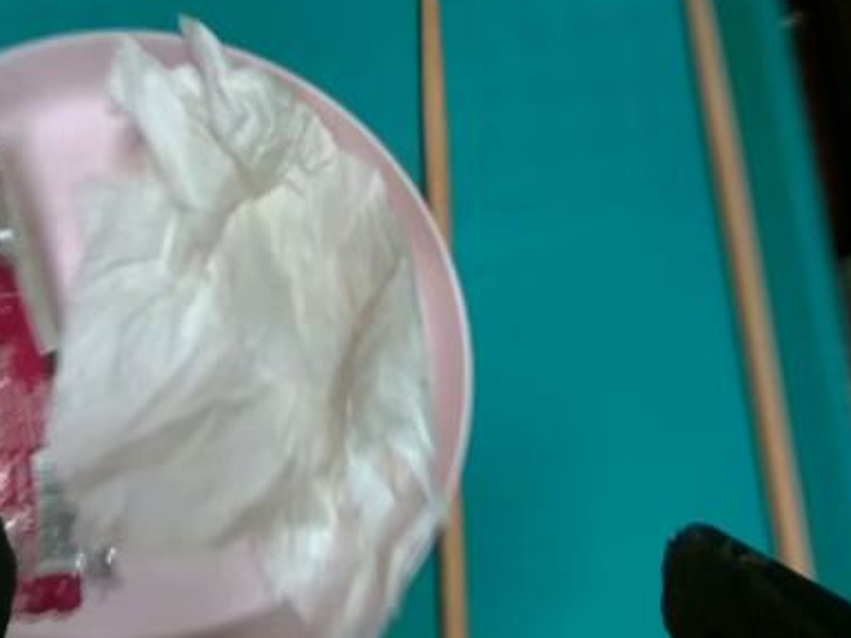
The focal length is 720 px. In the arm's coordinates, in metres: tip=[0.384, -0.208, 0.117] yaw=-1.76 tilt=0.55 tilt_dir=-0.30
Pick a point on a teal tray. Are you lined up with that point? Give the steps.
Teal tray: pixel (614, 448)
Spot straight below the gripper: (313, 449)
Error right in the image ≈ 0.094 m
Error up in the image ≈ 0.000 m
Image right, in the arm's axes = (cos(yaw), sin(yaw)) = (cos(-1.76), sin(-1.76)) = (-0.188, -0.982)
Image up, in the arm's axes = (-sin(yaw), cos(yaw)) = (0.982, -0.188)
Move = error right × image right + error up × image up = 0.094 × (-0.188, -0.982) + 0.000 × (0.982, -0.188) = (-0.018, -0.092) m
New position = tip + move = (0.384, -0.208) + (-0.018, -0.092) = (0.366, -0.300) m
Length of the move = √((-0.018)² + (-0.092)²) = 0.094 m
Lined up (within 0.02 m)? 0.094 ≥ 0.02, so no
